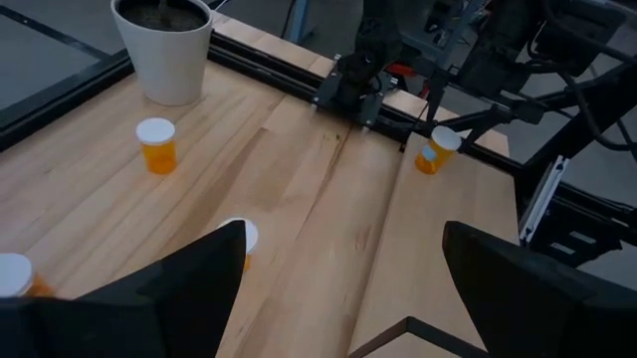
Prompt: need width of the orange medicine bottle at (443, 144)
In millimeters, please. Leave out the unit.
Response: 38

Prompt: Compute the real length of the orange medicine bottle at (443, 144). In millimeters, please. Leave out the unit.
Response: 76

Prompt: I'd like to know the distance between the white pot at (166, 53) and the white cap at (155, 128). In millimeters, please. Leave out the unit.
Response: 121

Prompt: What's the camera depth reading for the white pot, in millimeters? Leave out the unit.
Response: 454

